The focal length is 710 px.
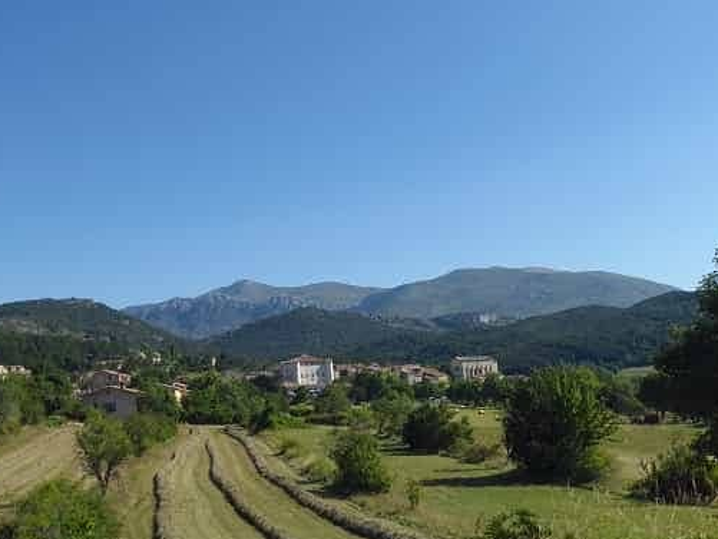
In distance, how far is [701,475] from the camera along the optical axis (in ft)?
35.6

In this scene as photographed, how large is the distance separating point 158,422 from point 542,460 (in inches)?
1648

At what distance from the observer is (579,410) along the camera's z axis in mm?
44557

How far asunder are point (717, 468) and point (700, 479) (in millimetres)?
1692

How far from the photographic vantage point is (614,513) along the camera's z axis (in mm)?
7424

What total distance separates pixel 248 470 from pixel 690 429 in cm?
4326

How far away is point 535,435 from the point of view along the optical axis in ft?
149

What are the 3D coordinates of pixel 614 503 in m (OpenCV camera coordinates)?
(2.93, 2.70, 8.48)

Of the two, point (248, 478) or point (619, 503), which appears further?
point (248, 478)

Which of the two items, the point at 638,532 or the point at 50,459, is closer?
the point at 638,532

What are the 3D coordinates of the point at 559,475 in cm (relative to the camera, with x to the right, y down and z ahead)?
(1204, 1239, 4409)

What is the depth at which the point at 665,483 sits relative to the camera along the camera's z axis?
1175 cm

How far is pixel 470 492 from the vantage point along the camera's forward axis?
40279mm

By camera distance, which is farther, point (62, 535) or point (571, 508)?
point (62, 535)

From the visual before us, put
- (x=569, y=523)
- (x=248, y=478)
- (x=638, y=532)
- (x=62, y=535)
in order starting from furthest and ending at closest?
(x=248, y=478)
(x=62, y=535)
(x=569, y=523)
(x=638, y=532)

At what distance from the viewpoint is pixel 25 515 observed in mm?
29546

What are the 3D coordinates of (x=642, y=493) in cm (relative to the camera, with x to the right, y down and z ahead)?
(463, 367, 1205)

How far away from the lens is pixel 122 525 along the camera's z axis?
34.8 metres

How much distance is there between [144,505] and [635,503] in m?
37.2

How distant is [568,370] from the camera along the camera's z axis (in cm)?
4782

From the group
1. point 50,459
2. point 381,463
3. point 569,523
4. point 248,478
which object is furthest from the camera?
point 50,459

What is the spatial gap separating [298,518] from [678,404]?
23.5 meters

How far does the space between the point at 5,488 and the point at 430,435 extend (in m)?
37.8
